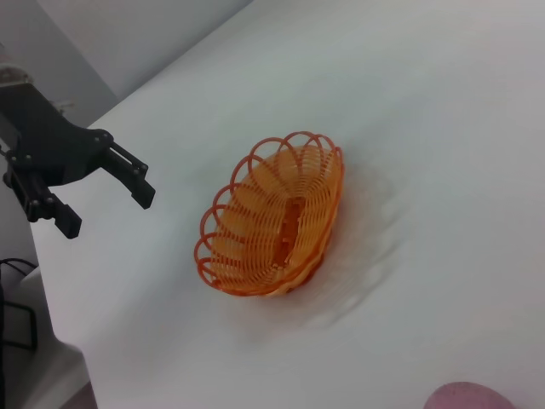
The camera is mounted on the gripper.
**Question:** which one is more distant pixel (37, 188) or pixel (49, 385)
Use a full sentence.
**Answer:** Depth comparison of pixel (37, 188) and pixel (49, 385): the farther is pixel (49, 385).

**Question:** Can you tell how much farther the camera is from pixel (185, 215) than from pixel (471, 100)? Report lengths in millimetres. Use a full sentence.
**Answer:** How much farther pixel (185, 215) is than pixel (471, 100) from the camera: 93 mm.

**Question:** Where along the depth axis is pixel (423, 26), counting from the camera? Report lengths in millimetres. Tell me briefly.
**Answer:** The photo places pixel (423, 26) at a depth of 584 mm.

**Question:** Estimate the distance from the camera to pixel (384, 268). Report lengths in millimetres. Tell me briefly.
**Answer:** Pixel (384, 268) appears at a camera distance of 412 mm.

**Question:** Please compute the straight-line distance between pixel (471, 100) and pixel (384, 268). Report lengths in millimetres. Use a full sentence.
**Answer:** Measured in 3D, the distance from pixel (471, 100) to pixel (384, 268) is 187 mm.

**Question:** Say the depth of pixel (411, 54). Report lengths in millimetres. Tell me briefly.
**Answer:** The range from the camera to pixel (411, 54) is 560 mm.

